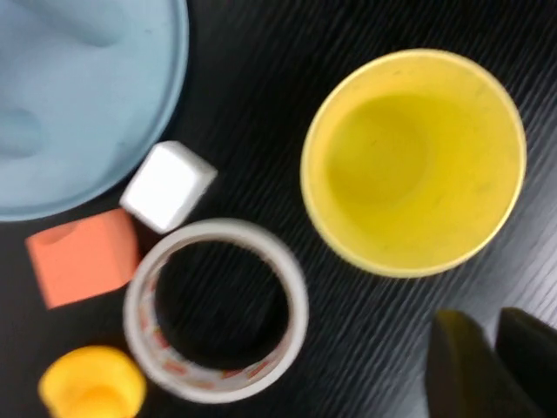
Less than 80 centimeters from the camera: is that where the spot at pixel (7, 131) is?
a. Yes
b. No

a

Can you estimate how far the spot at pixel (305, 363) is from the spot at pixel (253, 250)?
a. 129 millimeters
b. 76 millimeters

b

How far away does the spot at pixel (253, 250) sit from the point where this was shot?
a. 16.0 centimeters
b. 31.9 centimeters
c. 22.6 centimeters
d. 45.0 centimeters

b

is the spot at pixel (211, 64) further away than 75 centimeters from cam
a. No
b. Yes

a

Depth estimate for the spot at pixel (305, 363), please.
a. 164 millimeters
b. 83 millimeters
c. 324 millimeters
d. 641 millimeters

c

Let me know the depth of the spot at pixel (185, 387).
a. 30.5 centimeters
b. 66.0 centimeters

a

